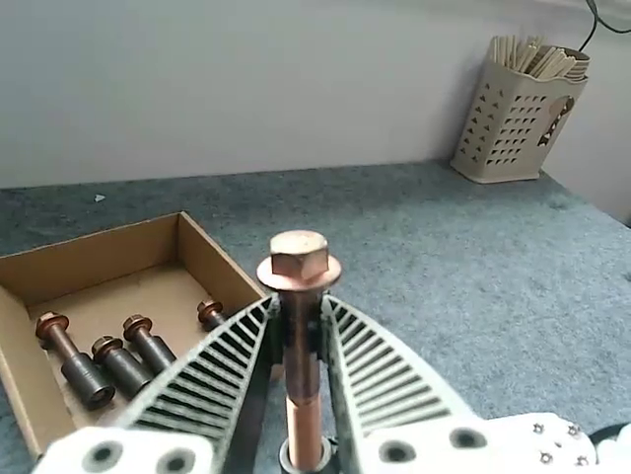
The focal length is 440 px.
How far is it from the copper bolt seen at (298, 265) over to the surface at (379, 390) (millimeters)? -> 34 millimeters.
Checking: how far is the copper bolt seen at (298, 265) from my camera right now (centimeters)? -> 10.3 centimeters.
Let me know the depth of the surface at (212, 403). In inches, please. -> 3.5 inches.
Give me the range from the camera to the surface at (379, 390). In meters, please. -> 0.084 meters.
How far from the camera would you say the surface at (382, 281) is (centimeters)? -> 42.5 centimeters.
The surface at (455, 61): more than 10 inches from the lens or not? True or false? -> True.
